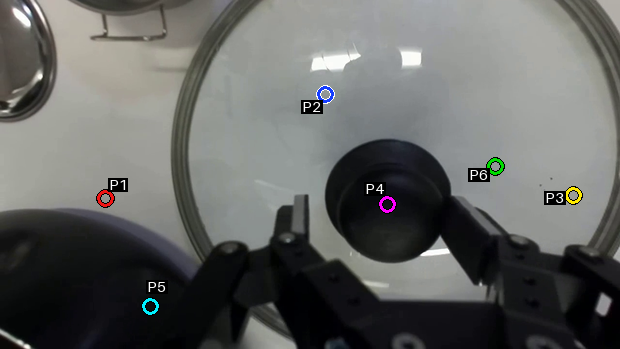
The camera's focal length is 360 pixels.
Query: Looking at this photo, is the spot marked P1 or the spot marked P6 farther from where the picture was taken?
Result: the spot marked P1
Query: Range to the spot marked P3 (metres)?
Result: 0.202m
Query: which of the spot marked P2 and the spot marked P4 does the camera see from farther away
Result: the spot marked P2
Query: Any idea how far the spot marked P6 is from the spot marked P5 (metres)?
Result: 0.207m
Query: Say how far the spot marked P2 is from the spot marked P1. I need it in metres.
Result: 0.172m
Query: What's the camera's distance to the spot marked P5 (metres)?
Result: 0.192m
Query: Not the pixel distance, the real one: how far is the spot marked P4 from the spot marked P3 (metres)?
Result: 0.119m
